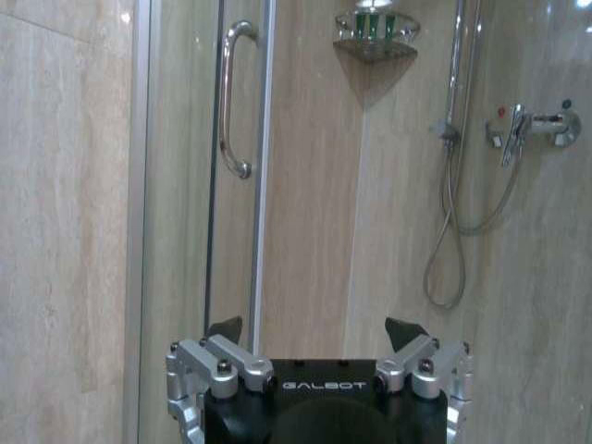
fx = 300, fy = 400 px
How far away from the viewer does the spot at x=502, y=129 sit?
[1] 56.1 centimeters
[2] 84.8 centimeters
[2]
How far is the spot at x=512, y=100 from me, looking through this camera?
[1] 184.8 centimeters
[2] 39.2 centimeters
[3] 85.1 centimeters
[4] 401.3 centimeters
[3]
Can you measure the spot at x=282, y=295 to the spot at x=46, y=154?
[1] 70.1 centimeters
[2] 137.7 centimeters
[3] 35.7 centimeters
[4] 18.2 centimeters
[1]
